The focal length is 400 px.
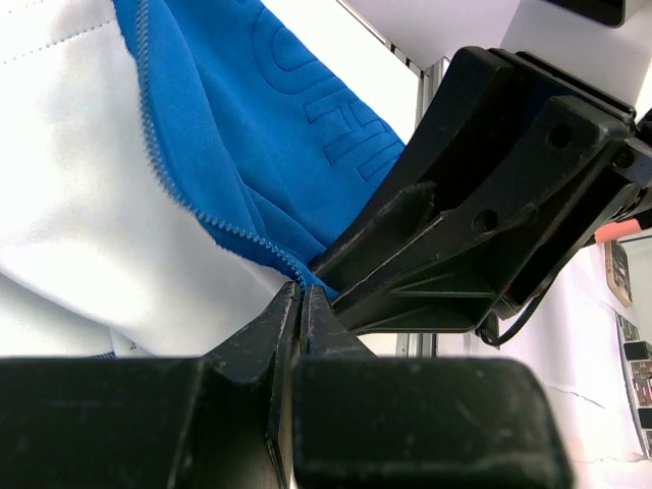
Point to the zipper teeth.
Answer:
(184,209)

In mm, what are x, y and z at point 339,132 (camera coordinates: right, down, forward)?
(18, -99, 343)

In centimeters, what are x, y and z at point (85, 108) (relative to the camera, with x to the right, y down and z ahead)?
(-12.7, -7.6, 21.6)

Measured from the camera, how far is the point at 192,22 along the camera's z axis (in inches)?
11.28

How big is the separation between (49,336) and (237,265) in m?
0.103

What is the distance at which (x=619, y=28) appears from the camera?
0.455 feet

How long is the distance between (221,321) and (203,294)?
0.019 metres

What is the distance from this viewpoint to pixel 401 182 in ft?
0.526

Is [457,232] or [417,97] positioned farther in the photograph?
[417,97]

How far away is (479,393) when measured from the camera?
1.30 inches

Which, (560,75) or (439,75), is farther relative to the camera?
(439,75)

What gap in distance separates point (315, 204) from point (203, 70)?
0.122 metres

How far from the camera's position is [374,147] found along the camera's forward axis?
1.150ft

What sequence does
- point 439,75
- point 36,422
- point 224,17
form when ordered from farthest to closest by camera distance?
point 439,75
point 224,17
point 36,422

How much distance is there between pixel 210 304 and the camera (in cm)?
23.3

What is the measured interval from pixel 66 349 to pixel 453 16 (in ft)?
1.883

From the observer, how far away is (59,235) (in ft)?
0.646

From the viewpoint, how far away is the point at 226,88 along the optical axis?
0.281 meters
